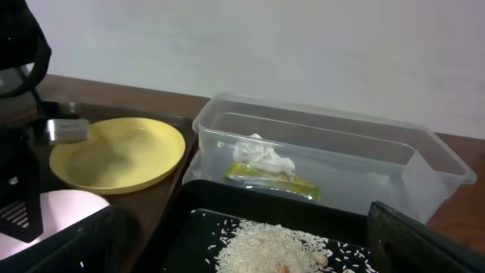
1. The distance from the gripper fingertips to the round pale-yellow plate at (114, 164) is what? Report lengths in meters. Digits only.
0.324
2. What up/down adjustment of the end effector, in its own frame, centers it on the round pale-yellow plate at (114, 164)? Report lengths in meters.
0.117 down
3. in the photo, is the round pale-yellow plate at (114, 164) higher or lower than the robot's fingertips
higher
